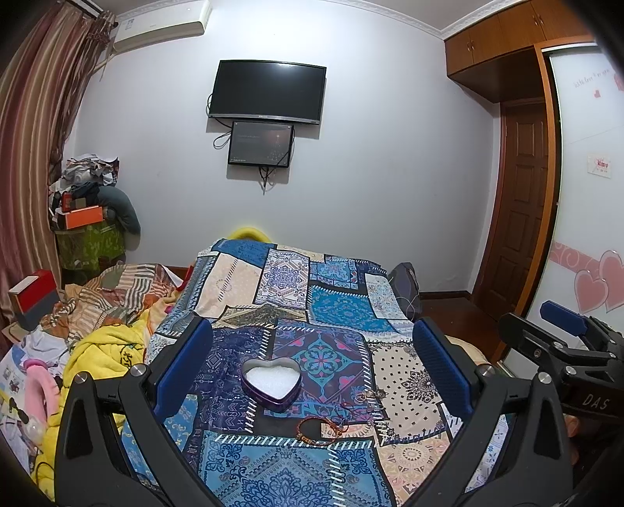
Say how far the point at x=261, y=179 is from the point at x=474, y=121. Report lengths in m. It's about 1.936 m.
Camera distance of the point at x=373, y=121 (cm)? That's 149.0 cm.
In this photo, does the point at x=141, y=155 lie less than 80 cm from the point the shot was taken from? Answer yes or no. no
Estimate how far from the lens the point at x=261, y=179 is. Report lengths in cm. That's 151.5 cm.
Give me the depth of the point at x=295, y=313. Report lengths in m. 0.624 m from the camera.
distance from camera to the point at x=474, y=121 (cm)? It's 157.4 cm away.
